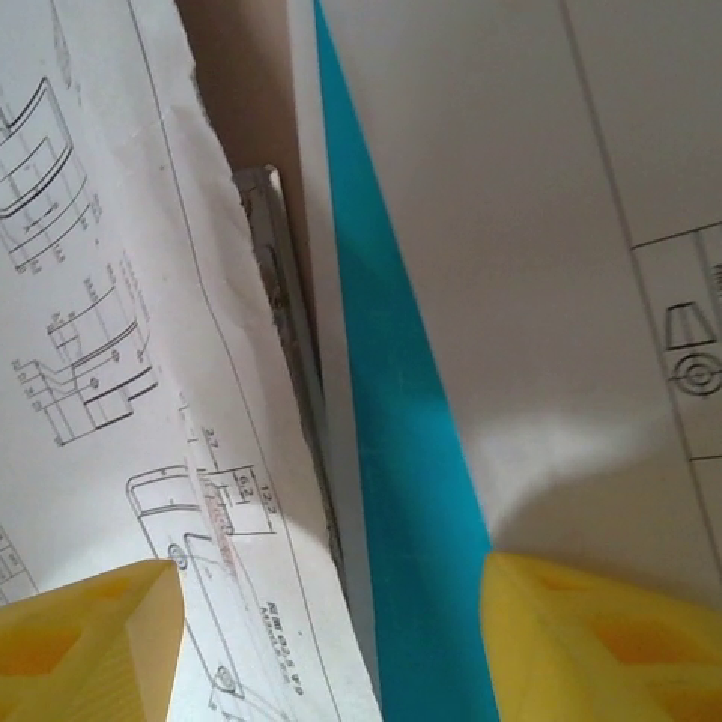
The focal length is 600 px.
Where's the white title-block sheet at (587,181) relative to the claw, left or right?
right
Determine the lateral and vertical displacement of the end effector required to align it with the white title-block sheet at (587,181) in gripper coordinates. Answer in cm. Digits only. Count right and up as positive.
(3.2, 6.0)
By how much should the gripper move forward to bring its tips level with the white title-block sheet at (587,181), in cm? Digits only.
0.9
